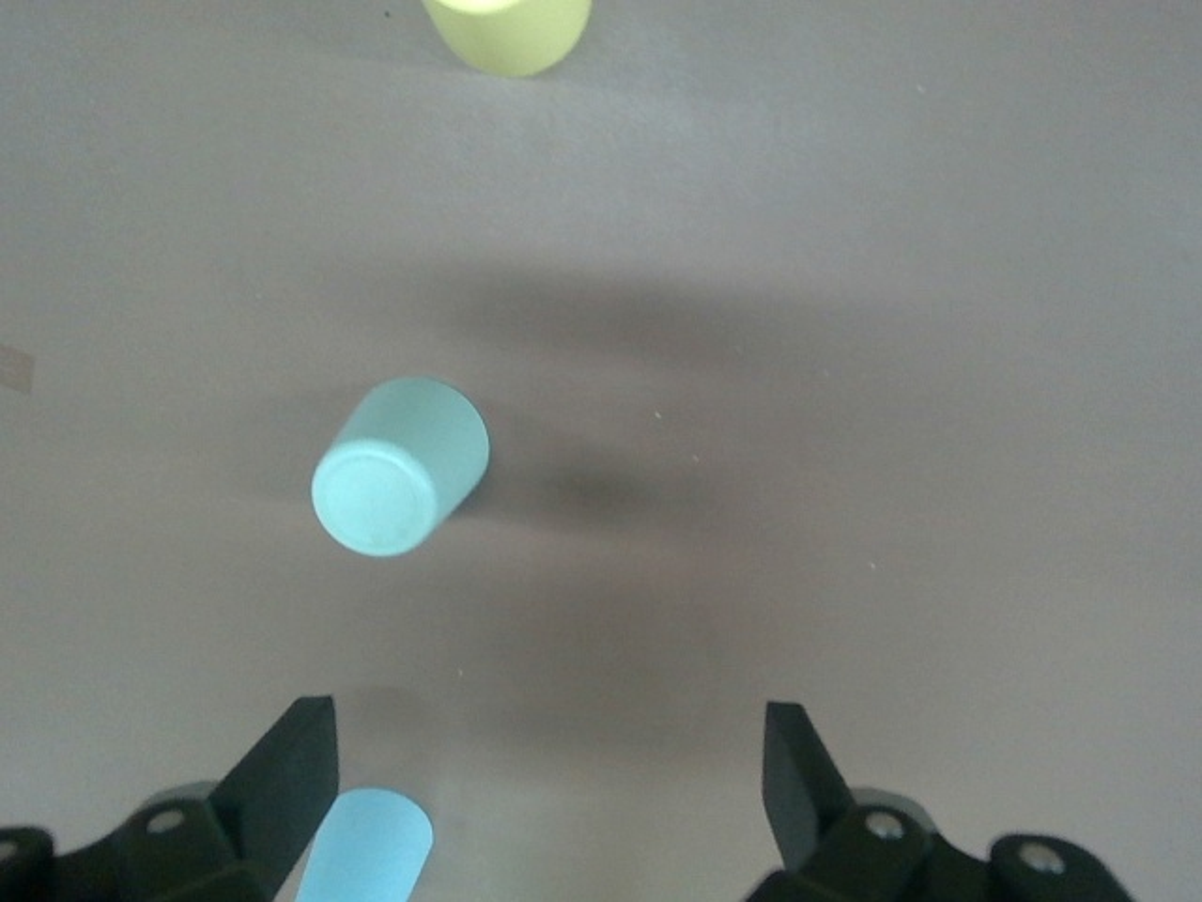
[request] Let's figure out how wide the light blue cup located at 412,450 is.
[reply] About 6.7cm
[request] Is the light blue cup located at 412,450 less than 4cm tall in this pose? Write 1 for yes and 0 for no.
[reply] 0
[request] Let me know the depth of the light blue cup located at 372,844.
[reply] About 45.0cm
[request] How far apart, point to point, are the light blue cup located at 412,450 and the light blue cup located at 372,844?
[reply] About 28.4cm
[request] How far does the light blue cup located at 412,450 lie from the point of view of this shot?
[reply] About 32.0cm
